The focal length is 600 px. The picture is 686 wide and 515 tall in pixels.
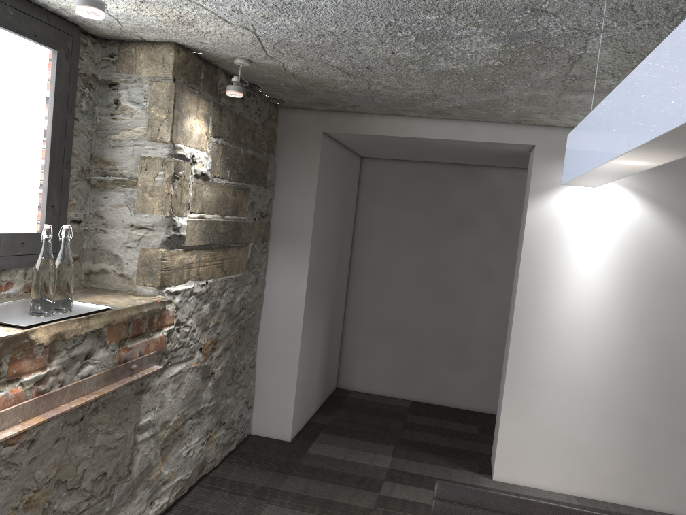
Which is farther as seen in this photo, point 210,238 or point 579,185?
point 210,238

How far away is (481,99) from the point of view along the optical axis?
300cm

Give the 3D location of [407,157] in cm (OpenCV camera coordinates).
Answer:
(52, -80, 484)

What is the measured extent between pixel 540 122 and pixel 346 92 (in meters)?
1.15

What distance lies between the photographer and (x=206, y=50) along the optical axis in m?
2.61

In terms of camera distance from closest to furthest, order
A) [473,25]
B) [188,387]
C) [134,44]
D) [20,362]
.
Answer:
1. [20,362]
2. [473,25]
3. [134,44]
4. [188,387]

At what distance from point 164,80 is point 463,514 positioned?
2019 mm

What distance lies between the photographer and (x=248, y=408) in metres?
3.89

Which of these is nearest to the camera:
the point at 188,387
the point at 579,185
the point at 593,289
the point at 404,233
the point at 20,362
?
the point at 579,185

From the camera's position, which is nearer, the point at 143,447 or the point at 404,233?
the point at 143,447

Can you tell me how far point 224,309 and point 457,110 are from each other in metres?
1.69

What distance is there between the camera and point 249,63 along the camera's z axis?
8.86 ft

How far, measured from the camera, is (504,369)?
382cm

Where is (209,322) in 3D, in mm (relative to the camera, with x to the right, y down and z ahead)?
(-694, 335, 3123)

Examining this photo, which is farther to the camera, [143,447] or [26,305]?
[143,447]

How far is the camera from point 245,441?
3862 millimetres

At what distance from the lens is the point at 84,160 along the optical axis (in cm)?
257

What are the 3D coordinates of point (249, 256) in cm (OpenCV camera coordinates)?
(-55, 0, 357)

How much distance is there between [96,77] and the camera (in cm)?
258

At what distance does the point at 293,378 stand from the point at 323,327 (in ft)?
2.14

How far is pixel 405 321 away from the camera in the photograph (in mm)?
5120

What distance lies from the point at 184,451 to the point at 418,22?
2.27 metres

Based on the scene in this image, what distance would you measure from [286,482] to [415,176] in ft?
8.95
